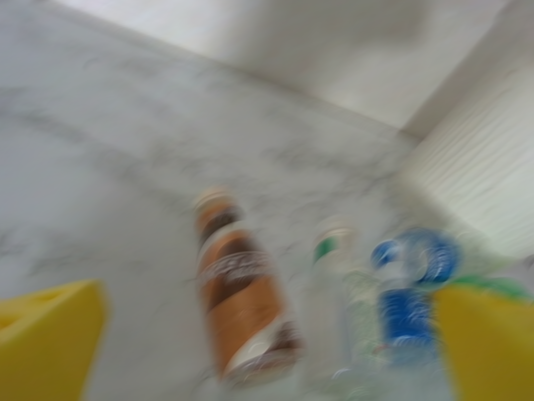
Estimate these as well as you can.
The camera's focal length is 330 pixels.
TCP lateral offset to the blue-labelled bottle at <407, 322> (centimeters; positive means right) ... 11.8
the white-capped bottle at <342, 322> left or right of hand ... right
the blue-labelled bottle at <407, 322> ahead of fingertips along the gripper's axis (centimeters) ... 12.4
